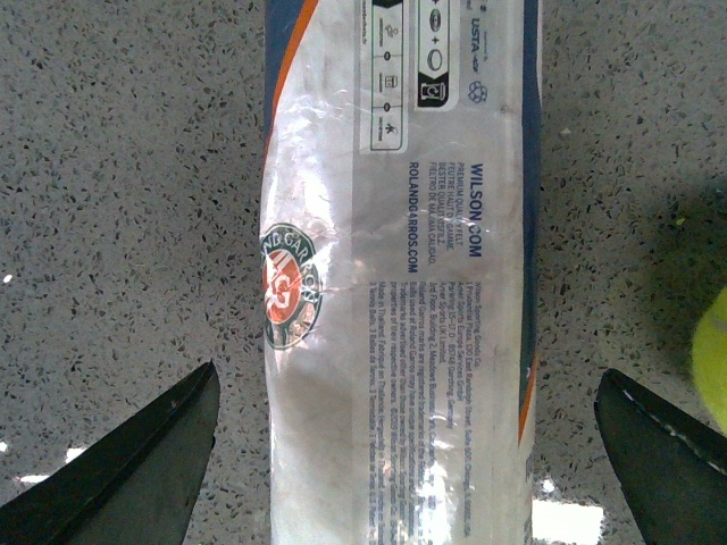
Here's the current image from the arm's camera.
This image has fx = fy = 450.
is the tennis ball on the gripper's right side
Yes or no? yes
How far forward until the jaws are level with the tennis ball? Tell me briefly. 0.030 meters more.
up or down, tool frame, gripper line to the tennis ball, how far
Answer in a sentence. Go 0.029 meters down.
